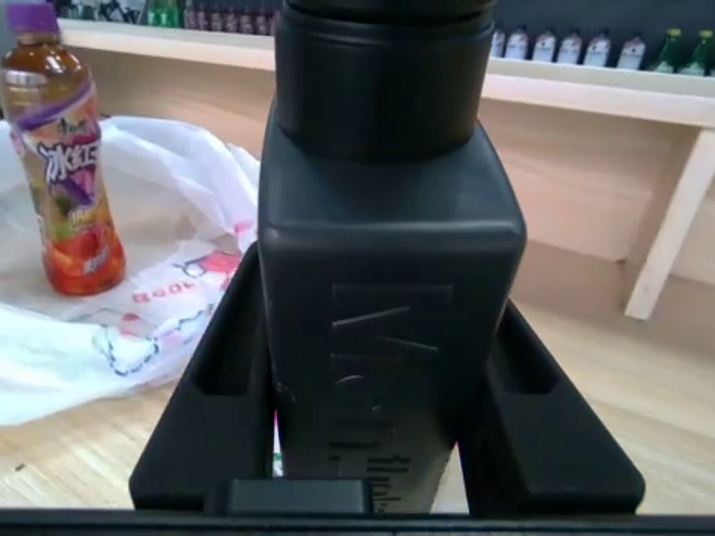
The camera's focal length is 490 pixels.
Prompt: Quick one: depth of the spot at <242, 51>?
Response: 49.6 centimeters

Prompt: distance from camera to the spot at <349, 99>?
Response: 6.4 centimeters

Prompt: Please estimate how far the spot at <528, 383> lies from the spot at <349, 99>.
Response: 5.7 centimeters

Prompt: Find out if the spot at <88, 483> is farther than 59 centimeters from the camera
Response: No

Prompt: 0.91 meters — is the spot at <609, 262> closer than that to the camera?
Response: Yes

